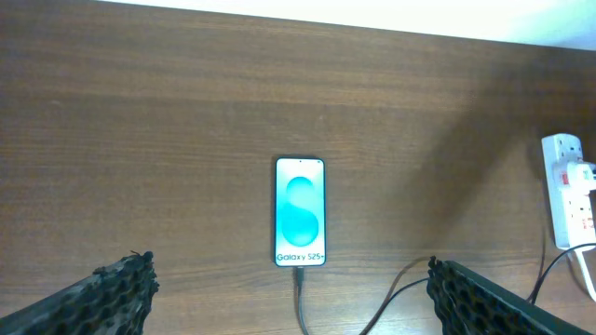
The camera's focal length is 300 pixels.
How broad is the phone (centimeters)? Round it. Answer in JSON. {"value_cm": 7}
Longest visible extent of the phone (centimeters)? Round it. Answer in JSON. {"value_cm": 16}
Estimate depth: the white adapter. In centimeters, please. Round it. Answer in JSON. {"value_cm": 50}
